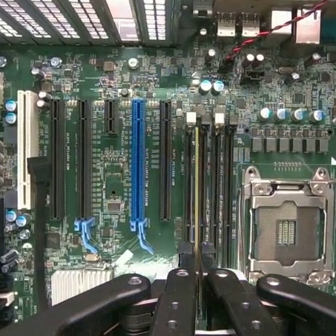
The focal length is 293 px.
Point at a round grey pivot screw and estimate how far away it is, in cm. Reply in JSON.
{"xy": [135, 281], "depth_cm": 10.0}
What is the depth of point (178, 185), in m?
0.227
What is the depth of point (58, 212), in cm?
21.7
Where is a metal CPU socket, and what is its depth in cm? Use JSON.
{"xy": [287, 228], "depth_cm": 22.9}
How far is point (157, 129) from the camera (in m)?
0.226
